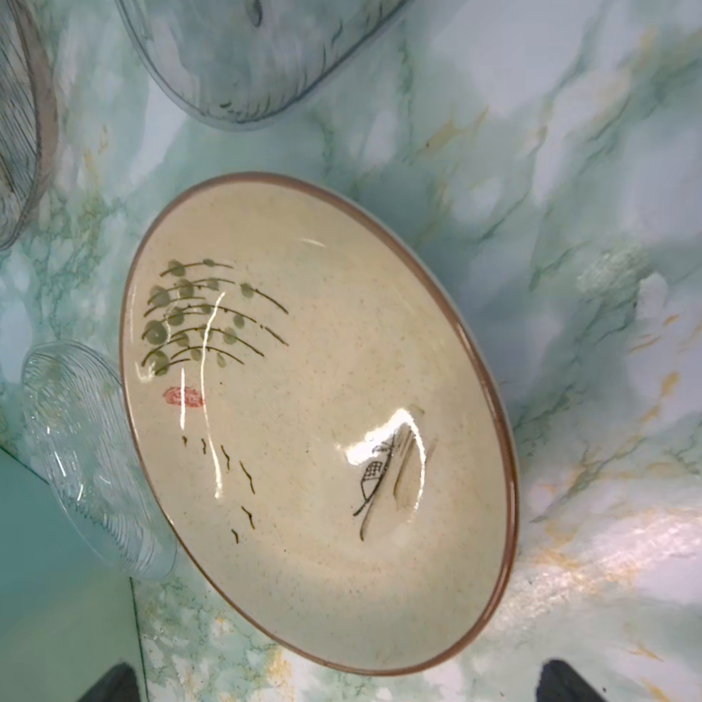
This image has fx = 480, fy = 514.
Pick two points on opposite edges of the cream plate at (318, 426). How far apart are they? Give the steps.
Real size ≈ 16.1 cm
Opposite edges: (191, 189), (442, 659)
Size in pixels = √((442 - 191)² + (659 - 189)²) = 533 px
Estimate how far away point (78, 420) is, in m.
0.31
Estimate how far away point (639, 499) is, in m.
0.14
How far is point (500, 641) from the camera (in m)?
0.18
